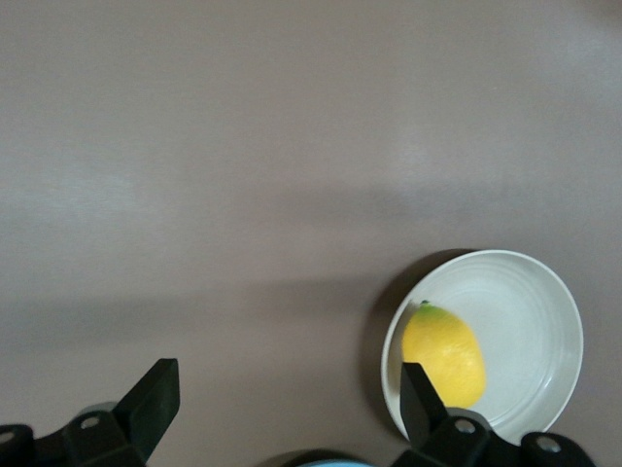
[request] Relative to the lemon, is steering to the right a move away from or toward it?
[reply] toward
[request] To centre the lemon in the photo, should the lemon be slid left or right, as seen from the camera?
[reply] left
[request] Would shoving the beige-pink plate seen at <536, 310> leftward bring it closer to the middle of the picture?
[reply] yes
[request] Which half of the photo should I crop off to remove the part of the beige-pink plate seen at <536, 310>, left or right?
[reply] right
